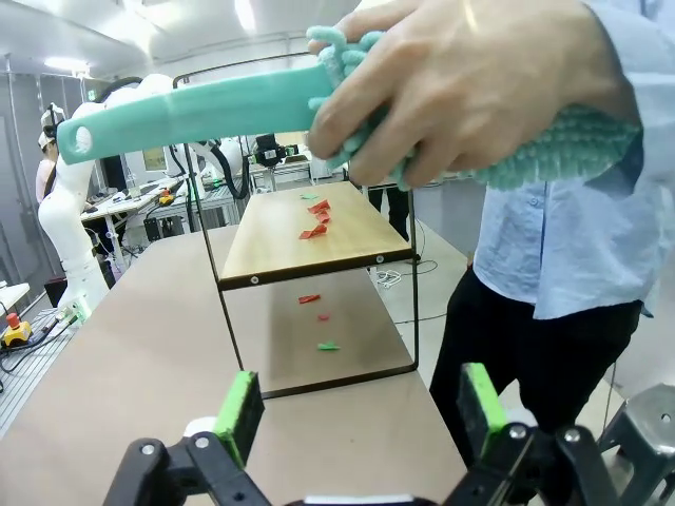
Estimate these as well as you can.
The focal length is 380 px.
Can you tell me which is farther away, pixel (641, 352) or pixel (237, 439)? Pixel (641, 352).
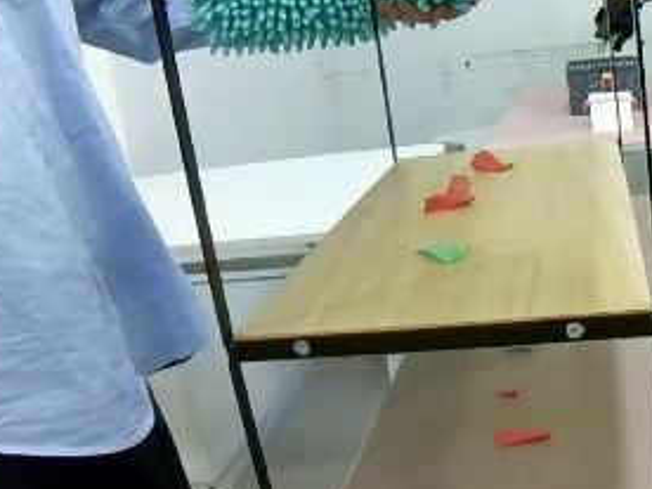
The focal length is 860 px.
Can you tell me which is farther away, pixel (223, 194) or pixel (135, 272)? Pixel (223, 194).
